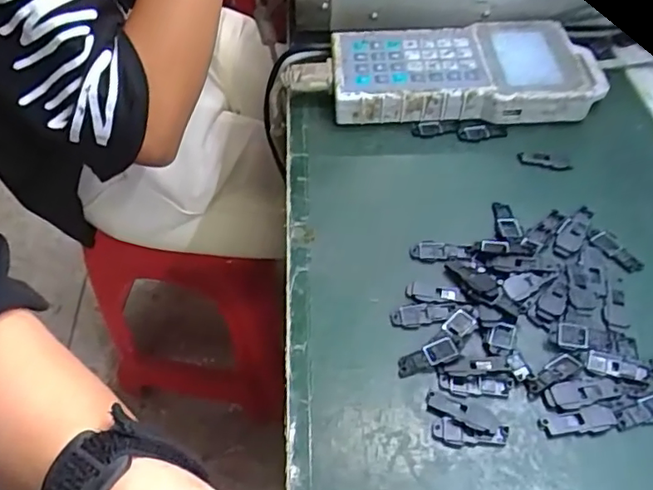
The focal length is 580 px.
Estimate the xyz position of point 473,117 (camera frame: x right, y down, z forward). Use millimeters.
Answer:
(119, -103, 473)

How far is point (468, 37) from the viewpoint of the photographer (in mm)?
503

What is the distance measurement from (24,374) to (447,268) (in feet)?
0.836

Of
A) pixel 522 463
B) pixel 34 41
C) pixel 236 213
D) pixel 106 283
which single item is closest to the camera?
pixel 522 463

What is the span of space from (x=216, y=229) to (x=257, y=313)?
15.6 cm

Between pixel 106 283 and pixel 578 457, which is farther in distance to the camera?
pixel 106 283

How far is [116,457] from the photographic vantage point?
0.729 ft

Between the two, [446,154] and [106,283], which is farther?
[106,283]

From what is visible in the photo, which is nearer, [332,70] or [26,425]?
[26,425]

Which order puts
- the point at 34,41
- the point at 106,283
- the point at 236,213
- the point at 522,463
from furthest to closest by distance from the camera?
the point at 106,283, the point at 236,213, the point at 34,41, the point at 522,463

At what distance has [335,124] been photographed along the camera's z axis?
476 mm

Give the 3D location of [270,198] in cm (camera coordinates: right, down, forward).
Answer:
(-6.5, -5.4, 68.1)

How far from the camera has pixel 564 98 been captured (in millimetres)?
455

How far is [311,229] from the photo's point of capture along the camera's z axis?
41.3cm

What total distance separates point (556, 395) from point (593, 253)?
0.112m

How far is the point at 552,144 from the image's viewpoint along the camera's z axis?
0.458m

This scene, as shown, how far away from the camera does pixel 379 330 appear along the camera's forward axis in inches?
14.20

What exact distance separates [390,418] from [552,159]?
0.807ft

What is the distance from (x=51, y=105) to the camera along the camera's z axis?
473 mm

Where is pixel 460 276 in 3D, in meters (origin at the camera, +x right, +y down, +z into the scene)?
(0.087, 0.020, 0.377)

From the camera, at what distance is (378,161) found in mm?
456

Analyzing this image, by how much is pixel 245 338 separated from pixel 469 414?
0.567m

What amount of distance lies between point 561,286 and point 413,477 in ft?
0.506
